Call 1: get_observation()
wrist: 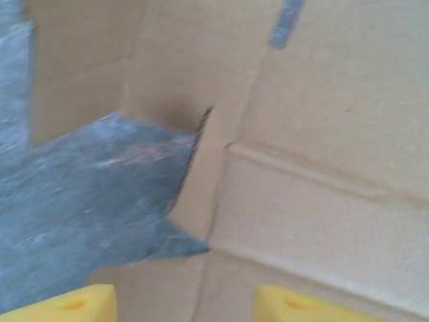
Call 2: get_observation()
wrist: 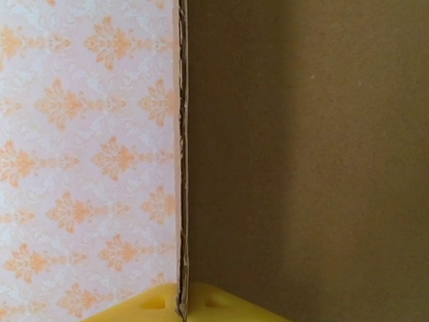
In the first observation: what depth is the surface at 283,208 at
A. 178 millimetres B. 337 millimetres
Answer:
A
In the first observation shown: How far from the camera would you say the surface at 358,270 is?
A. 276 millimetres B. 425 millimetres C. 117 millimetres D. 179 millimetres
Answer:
D
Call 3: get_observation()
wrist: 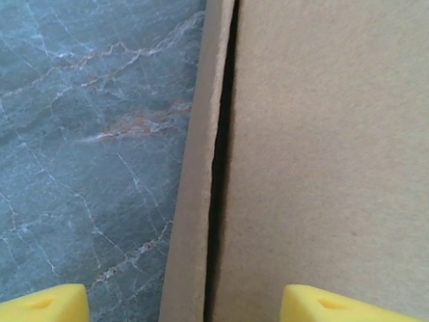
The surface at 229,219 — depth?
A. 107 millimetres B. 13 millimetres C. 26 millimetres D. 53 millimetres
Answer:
A
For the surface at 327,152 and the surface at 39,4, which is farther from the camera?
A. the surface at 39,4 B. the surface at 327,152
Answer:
A
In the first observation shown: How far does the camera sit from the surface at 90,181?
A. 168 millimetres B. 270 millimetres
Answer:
A
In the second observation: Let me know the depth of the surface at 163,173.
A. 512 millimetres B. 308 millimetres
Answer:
A
